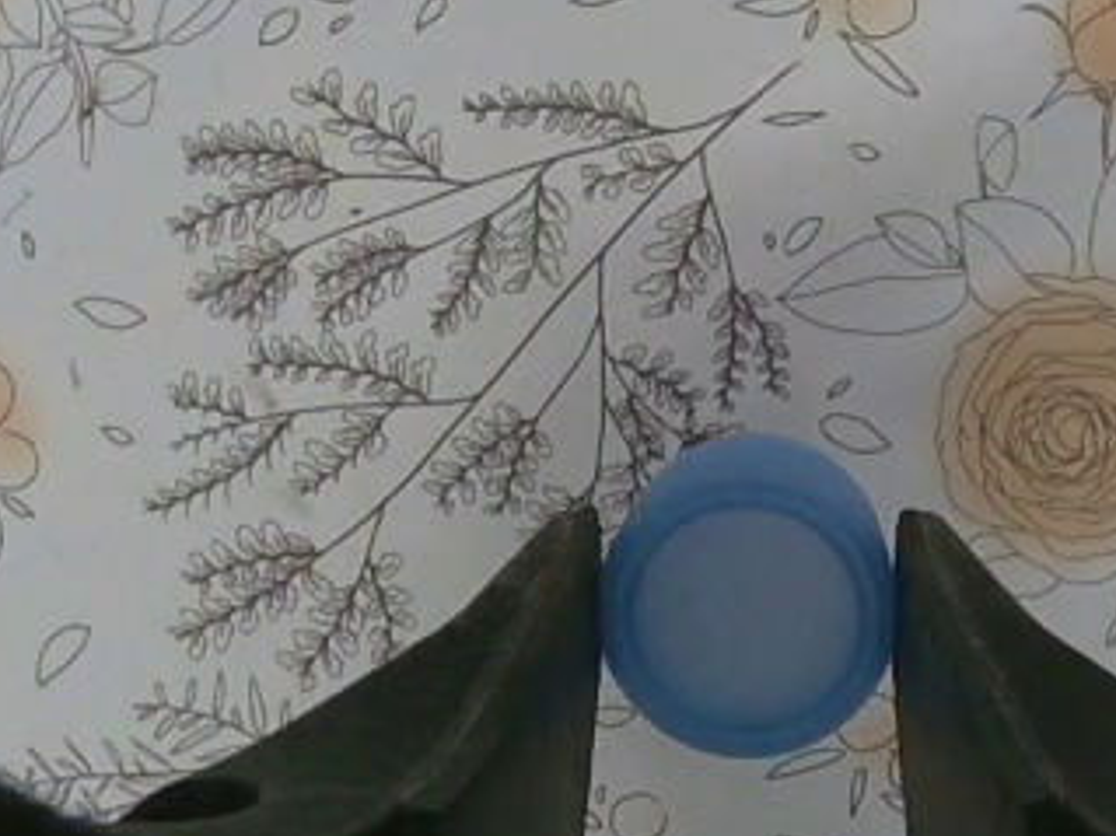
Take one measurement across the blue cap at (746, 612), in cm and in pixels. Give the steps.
Real size ≈ 3.2 cm
Edges: (746, 438), (746, 753)
Size in pixels = 753 − 438 = 315 px
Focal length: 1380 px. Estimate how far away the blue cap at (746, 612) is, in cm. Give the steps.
Distance from the camera = focal length × real size / size in pixels = 1380 × 3.2 / 315 = 14.0 cm
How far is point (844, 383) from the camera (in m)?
0.19
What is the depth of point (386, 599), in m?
0.20
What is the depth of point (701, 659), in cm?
14.0
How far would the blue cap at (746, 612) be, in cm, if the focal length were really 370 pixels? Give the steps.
Distance from the camera = focal length × real size / size in pixels = 370 × 3.2 / 315 = 3.8 cm
